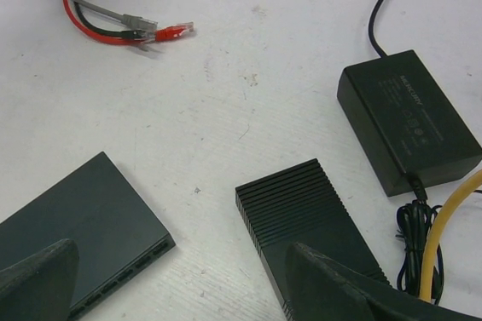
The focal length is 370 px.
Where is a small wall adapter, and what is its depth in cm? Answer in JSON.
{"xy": [421, 146], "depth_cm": 25.4}
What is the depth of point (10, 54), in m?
0.43
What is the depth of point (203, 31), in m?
0.39
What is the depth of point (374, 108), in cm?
27.4
